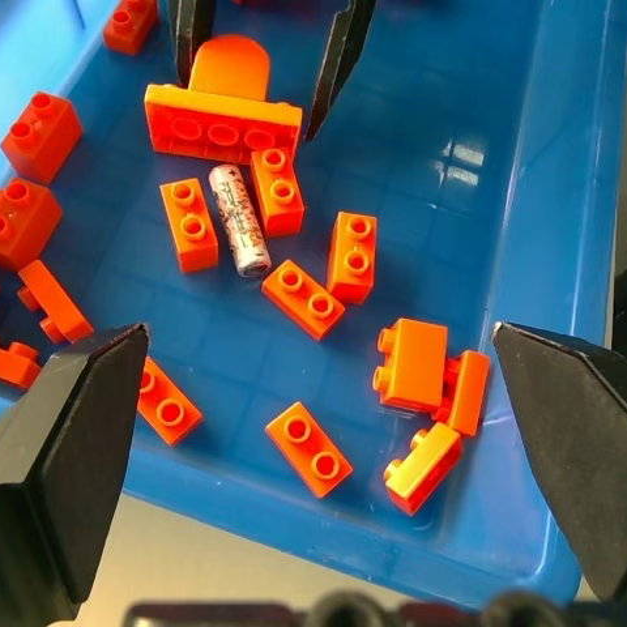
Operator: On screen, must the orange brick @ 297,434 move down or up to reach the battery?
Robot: up
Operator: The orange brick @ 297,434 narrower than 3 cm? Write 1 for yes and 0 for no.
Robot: 1
